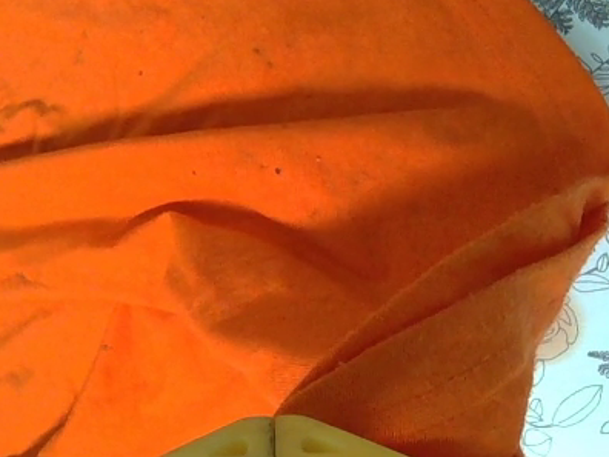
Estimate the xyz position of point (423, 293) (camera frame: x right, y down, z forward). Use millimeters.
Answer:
(28, 15, 146)

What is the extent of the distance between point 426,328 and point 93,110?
22.0 cm

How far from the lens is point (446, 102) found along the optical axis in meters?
0.214

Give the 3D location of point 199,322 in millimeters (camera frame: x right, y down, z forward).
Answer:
(-43, 38, 242)

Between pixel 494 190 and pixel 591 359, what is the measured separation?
6.5 cm

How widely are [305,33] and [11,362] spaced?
24.0 centimetres

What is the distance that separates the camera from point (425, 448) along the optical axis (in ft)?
0.379

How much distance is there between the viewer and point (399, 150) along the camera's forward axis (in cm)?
21.6

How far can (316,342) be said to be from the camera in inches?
8.81

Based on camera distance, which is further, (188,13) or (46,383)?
(46,383)

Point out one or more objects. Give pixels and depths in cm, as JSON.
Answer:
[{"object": "shirt", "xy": [232, 156], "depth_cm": 24.0}]

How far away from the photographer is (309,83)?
237 millimetres

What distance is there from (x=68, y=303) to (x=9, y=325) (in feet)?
0.168

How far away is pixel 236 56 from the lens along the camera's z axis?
25.0 centimetres

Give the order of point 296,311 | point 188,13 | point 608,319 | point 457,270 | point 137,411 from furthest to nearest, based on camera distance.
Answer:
point 137,411
point 188,13
point 296,311
point 608,319
point 457,270

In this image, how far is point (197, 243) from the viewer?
248 mm

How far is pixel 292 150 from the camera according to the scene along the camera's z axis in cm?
23.0

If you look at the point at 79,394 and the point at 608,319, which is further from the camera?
the point at 79,394
